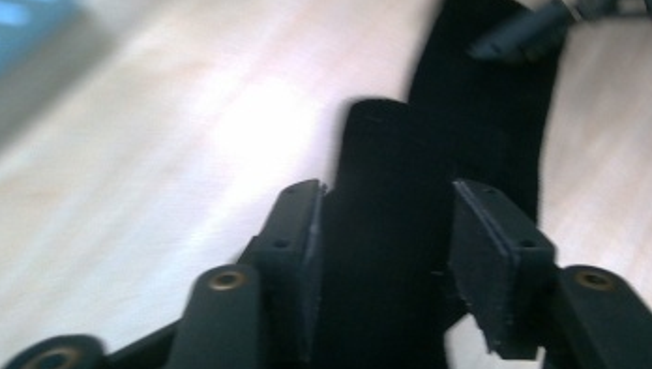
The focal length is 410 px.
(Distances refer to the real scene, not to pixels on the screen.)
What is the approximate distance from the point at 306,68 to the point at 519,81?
10.8 centimetres

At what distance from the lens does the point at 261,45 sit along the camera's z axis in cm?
19.4

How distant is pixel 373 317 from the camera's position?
0.461ft

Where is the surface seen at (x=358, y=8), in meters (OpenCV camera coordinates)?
(0.017, -0.089, 0.206)

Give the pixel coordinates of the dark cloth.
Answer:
[392,208]

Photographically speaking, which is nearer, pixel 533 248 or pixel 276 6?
pixel 533 248

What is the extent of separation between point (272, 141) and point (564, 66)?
161 millimetres

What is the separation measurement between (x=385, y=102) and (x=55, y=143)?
141 mm

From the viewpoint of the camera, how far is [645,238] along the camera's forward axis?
189mm

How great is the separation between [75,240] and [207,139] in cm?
6.4

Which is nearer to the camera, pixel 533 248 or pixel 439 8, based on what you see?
pixel 533 248

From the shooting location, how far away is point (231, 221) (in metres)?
0.171

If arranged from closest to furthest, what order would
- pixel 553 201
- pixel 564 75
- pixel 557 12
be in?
pixel 557 12, pixel 553 201, pixel 564 75

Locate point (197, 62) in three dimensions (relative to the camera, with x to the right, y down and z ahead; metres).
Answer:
(-0.058, -0.055, 0.188)

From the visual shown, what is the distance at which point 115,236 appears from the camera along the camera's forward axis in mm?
165

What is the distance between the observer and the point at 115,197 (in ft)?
0.553

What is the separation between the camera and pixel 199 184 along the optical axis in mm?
174

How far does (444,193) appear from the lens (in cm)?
16.5
